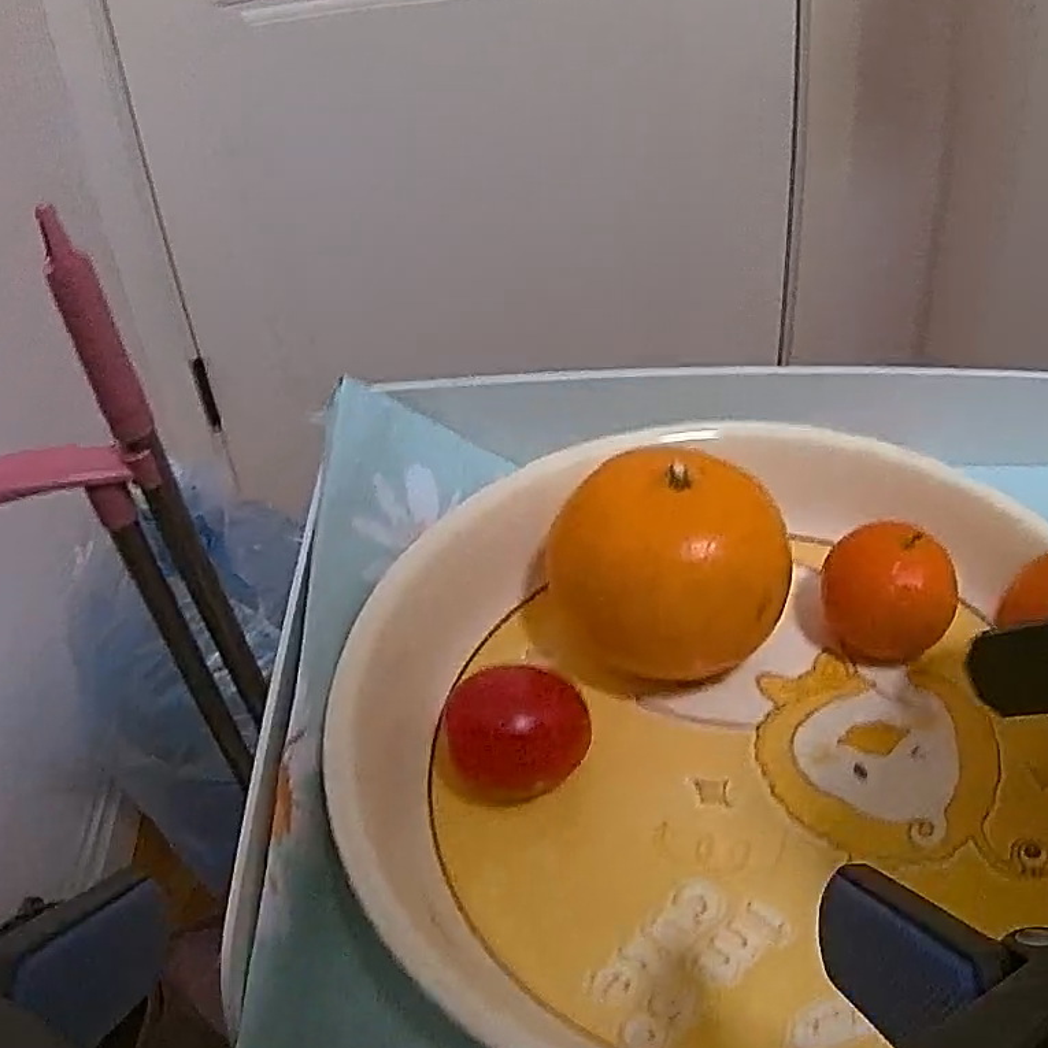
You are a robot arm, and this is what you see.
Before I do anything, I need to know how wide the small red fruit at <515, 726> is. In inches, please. Somewhere near 1.3 in.
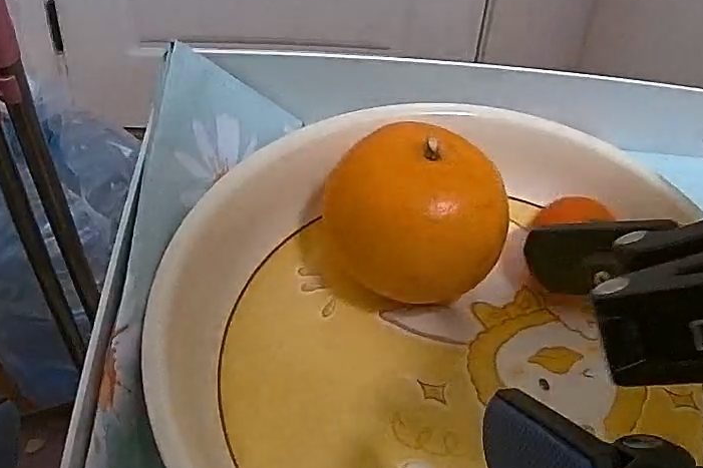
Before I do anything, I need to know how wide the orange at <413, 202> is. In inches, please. Somewhere near 2.3 in.
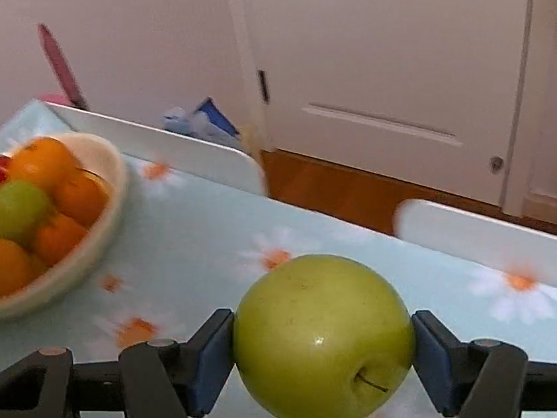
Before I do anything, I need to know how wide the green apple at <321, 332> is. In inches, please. Somewhere near 1.8 in.
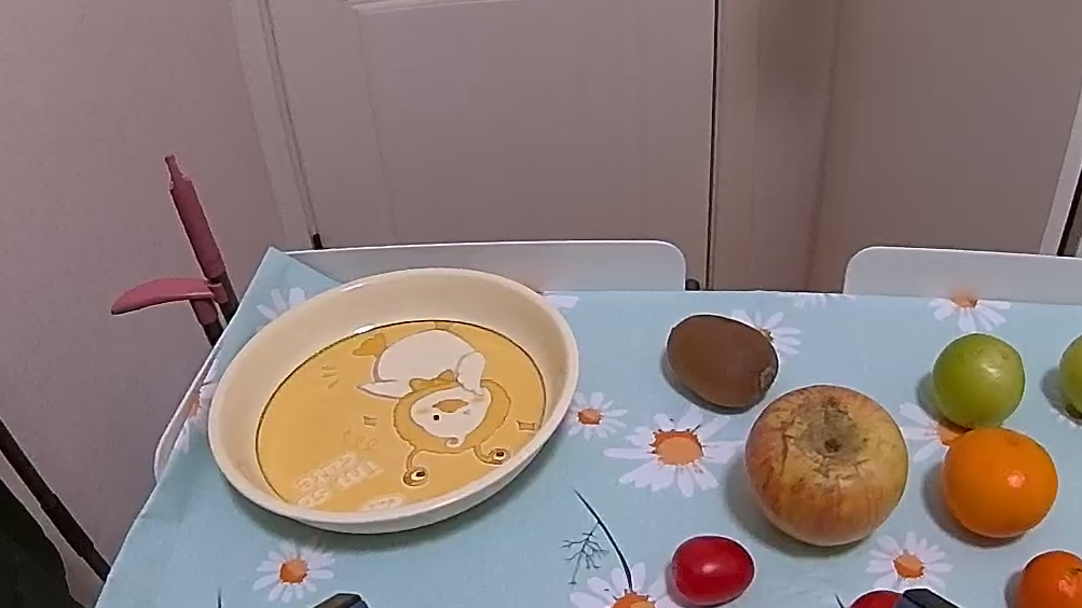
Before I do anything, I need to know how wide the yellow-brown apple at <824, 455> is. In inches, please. Somewhere near 2.8 in.
